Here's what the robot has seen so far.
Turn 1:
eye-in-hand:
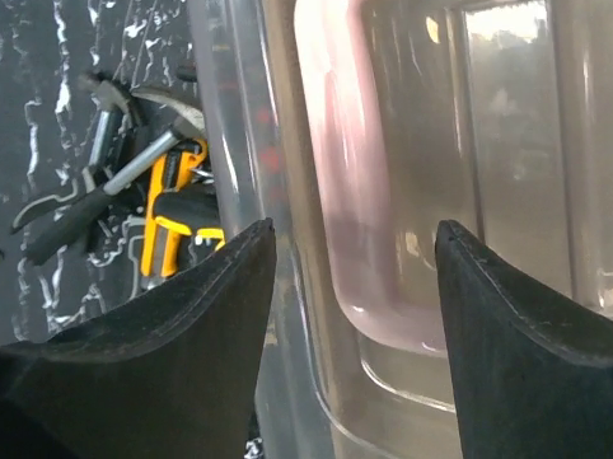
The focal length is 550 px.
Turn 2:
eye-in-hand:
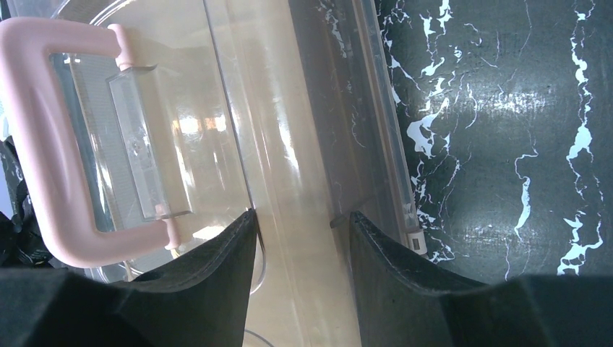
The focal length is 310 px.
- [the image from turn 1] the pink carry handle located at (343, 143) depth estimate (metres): 0.134
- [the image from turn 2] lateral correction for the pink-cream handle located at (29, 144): left
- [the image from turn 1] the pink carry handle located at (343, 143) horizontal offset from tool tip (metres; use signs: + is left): 0.002
